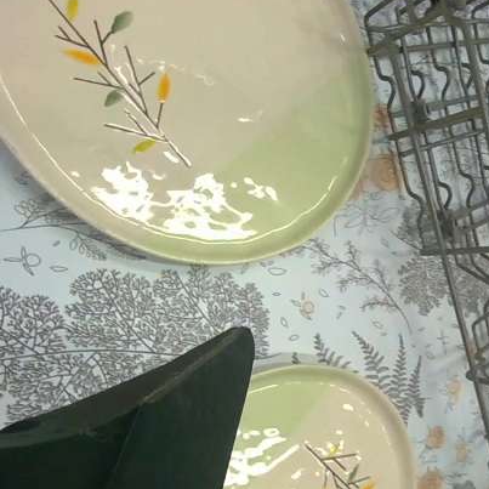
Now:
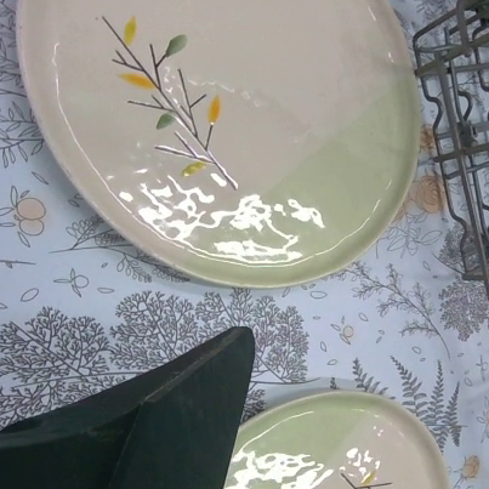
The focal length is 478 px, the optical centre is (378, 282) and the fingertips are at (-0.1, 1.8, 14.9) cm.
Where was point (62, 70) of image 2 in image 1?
[4, 47]
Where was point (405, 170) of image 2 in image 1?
[360, 148]
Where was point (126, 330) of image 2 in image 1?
[82, 308]
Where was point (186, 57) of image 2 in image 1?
[132, 34]
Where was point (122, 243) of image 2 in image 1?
[74, 221]
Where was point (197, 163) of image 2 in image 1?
[148, 140]
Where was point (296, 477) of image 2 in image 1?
[261, 450]
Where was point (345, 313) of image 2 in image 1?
[304, 289]
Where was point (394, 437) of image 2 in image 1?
[359, 410]
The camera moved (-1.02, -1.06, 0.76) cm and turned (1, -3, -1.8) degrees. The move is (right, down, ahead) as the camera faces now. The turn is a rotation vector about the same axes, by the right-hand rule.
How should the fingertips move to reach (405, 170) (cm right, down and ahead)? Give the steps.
Same point in image 1: (360, 148)
Lens distortion: small
Without the rotation = (360, 148) rotated by (-1, 3, 1.8) degrees = (389, 157)
Shift in x = 389 - 405 = -16 px
Pixels from centre = 389 - 378 = 11 px
Depth = (focal length * move right - pixels from centre * move ahead) / shift = (478 * (-1.02) - 11 * 0.76) / (-16) = (-487.56 - 8.36) / (-16) = -495.92 / (-16) = 31.0 cm
Right of the camera = (x - centre x) * depth / focal length = (405 - 378) * 31.0 / 478 = 1.8 cm
Down from the camera = (y - centre y) * depth / focal length = (170 - 282) * 31.0 / 478 = -7.3 cm
Offset = (right, down, depth) - fingertips = (1.8, -7.3, 31.0) - (-0.1, 1.8, 14.9) = (1.9, -9.1, 16.1) cm
Would closing now pinch that exact spot? no
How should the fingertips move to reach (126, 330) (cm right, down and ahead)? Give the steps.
Same point in image 1: (82, 308)
Lens distortion: small
Without the rotation = (82, 308) rotated by (-1, 3, 1.8) degrees = (115, 307)
Shift in y = 307 - 330 = -23 px
Pixels from centre = 307 - 282 = 25 px
Depth = (focal length * move down - pixels from centre * move ahead) / shift = (478 * (-1.06) - 25 * 0.76) / (-23) = (-506.68 - 19) / (-23) = -525.68 / (-23) = 22.9 cm
Right of the camera = (x - centre x) * depth / focal length = (126 - 378) * 22.9 / 478 = -12.1 cm
Down from the camera = (y - centre y) * depth / focal length = (330 - 282) * 22.9 / 478 = 2.3 cm
Offset = (right, down, depth) - fingertips = (-12.1, 2.3, 22.9) - (-0.1, 1.8, 14.9) = (-12.0, 0.5, 8.0) cm
Would closing now pinch that exact spot? no
